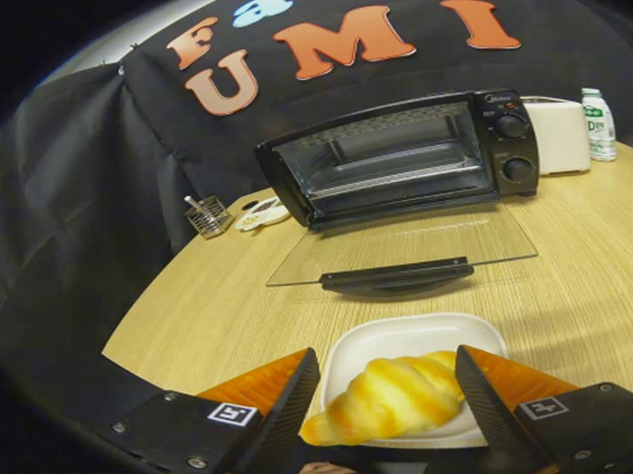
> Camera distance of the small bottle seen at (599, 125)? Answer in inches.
10.4
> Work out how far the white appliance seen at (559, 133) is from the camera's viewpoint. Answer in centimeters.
28.1
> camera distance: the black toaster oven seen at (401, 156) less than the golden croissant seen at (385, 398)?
Nope
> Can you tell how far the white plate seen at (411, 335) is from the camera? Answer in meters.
0.215
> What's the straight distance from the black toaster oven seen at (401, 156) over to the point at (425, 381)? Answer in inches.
16.8
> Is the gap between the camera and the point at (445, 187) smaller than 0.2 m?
Nope
